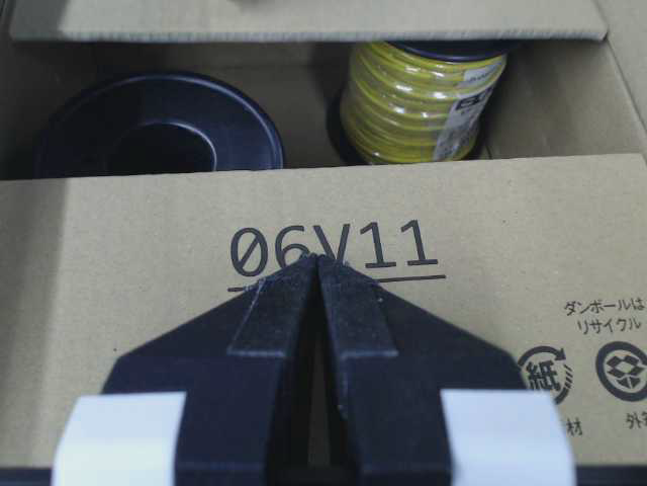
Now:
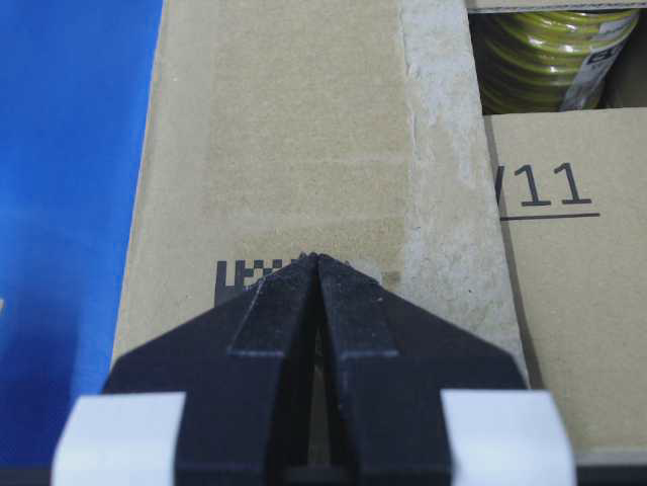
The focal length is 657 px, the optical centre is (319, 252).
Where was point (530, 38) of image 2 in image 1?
[398, 85]
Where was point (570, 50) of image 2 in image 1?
[438, 96]
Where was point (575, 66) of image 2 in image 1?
[444, 111]
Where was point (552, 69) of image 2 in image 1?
[422, 114]
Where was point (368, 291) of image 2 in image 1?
on the gripper
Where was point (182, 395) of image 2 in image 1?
on the gripper
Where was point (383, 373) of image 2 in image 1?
on the gripper
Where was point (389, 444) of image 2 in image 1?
on the gripper
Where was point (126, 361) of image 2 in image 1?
on the gripper
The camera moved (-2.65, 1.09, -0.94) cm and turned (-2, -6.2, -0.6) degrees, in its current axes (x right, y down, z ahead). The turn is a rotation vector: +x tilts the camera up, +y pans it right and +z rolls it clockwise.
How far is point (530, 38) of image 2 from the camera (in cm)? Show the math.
Same point in image 1: (398, 85)
Lens distortion: small
Corrected for the turn = (398, 85) rotated by (2, 6.2, 0.6) degrees = (474, 58)
Shift in x = 474 - 530 = -56 px
Pixels from centre = 474 - 319 = 155 px
Depth = (focal length * move right - pixels from centre * move ahead) / shift = (657 * (-2.65) - 155 * (-0.94)) / (-56) = (-1741.05 - (-145.7)) / (-56) = -1595.35 / (-56) = 28.5 cm
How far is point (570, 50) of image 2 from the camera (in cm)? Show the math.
Same point in image 1: (438, 96)
Lens distortion: small
Corrected for the turn = (438, 96) rotated by (2, 6.2, 0.6) degrees = (516, 69)
Shift in x = 516 - 570 = -54 px
Pixels from centre = 516 - 319 = 197 px
Depth = (focal length * move right - pixels from centre * move ahead) / shift = (657 * (-2.65) - 197 * (-0.94)) / (-54) = (-1741.05 - (-185.18)) / (-54) = -1555.87 / (-54) = 28.8 cm
